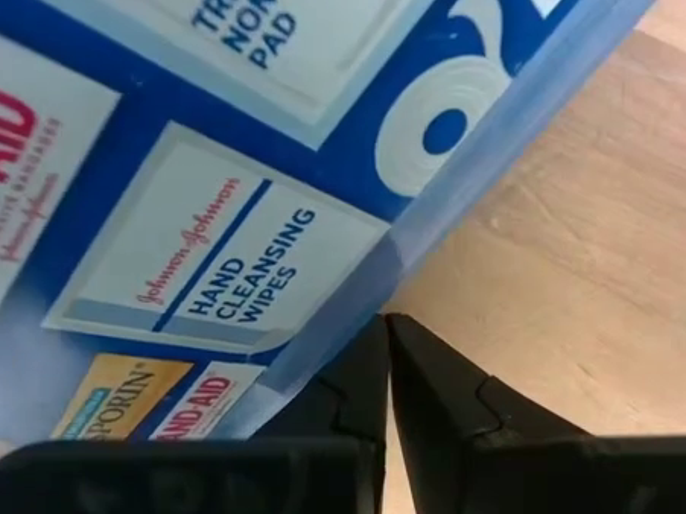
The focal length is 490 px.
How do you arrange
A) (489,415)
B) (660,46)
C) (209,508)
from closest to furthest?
(209,508), (489,415), (660,46)

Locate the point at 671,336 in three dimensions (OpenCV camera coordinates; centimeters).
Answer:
(6.6, 1.6, 9.7)

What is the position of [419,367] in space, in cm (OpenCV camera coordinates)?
(1.2, 1.8, 7.8)

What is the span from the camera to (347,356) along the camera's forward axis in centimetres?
8.1

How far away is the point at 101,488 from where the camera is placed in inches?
1.39

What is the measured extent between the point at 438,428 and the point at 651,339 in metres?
0.06

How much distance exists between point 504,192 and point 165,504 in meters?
0.09

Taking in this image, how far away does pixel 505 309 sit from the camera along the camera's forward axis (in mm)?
104

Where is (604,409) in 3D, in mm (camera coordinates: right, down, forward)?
(56, 32, 103)

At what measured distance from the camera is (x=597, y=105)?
0.09 meters

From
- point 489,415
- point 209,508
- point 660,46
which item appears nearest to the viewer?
point 209,508

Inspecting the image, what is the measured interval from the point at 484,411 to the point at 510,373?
47mm

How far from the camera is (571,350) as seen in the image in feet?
0.34

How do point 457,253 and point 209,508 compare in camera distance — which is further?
point 457,253

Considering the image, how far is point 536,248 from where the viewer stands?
10.0 cm

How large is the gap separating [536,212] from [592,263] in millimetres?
15

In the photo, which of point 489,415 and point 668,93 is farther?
point 668,93

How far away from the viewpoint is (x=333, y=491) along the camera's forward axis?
35 millimetres

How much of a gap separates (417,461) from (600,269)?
53 mm

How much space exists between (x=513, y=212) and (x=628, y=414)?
0.05 m

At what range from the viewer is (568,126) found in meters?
0.09

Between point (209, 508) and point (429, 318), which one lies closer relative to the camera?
point (209, 508)

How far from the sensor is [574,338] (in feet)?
0.33
